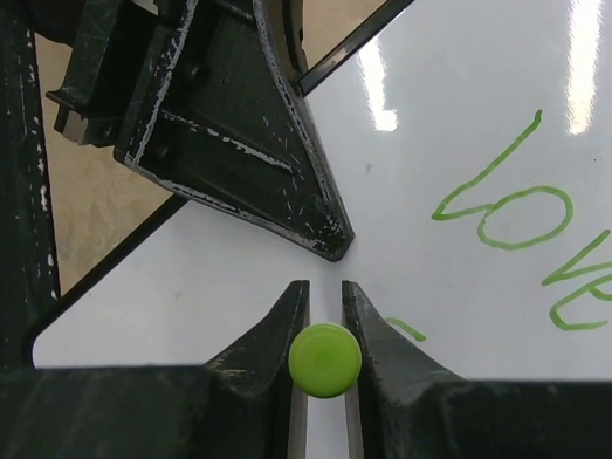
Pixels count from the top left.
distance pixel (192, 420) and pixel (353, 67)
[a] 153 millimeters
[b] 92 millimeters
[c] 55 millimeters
a
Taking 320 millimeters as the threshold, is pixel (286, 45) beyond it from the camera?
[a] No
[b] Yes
a
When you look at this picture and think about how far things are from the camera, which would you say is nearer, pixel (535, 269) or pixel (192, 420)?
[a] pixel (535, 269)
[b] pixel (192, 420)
b
